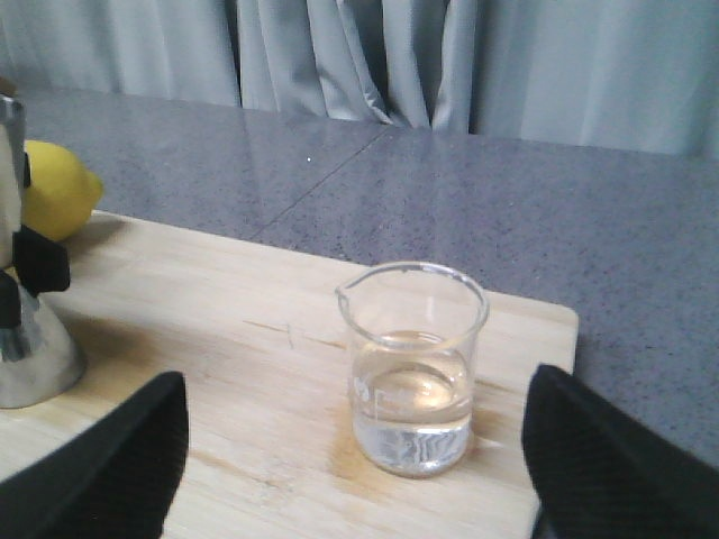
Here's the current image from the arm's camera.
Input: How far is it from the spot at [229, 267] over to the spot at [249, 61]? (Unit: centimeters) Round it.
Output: 42 centimeters
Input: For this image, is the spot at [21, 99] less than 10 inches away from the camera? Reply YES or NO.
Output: NO
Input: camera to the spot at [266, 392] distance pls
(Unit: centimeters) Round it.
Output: 23 centimeters
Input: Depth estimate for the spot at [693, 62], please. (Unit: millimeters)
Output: 492 millimeters
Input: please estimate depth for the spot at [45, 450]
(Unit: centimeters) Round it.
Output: 20 centimeters
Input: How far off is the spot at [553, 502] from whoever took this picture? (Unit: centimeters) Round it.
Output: 10 centimeters
